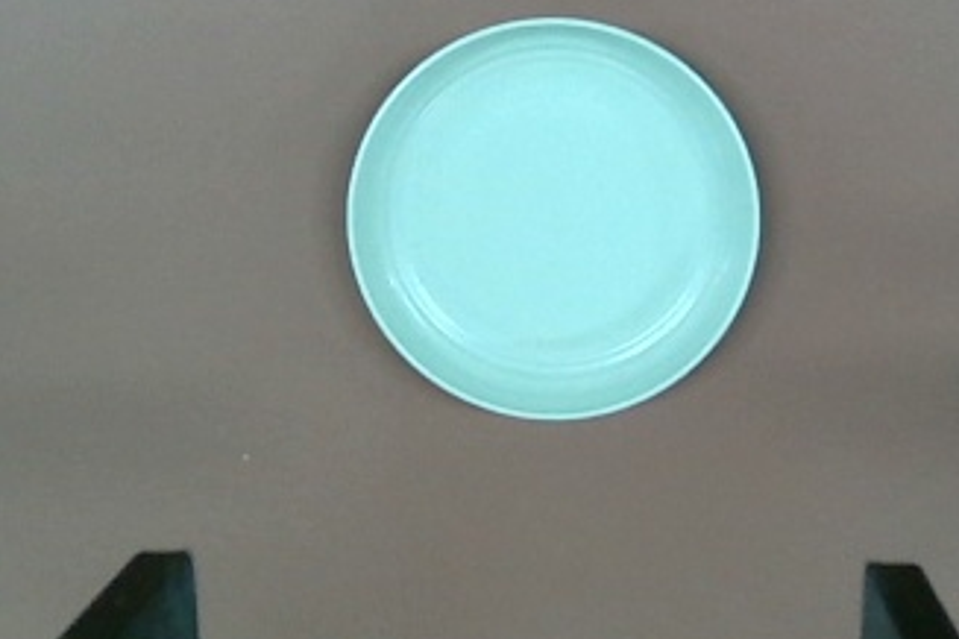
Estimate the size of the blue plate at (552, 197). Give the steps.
True size ≈ 19.9 cm
Opposite edges: (347, 219), (758, 219)
Size in pixels = 758 - 347 = 411 px
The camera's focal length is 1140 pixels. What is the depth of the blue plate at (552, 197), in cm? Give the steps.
Distance = focal length · true size / size in pixels = 1140 · 19.9 / 411 = 55.2 cm
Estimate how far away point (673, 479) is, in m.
0.60
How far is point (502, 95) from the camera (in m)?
0.56
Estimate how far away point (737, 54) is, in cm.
55.8
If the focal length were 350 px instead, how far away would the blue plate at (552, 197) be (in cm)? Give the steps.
Distance = focal length · true size / size in pixels = 350 · 19.9 / 411 = 16.9 cm
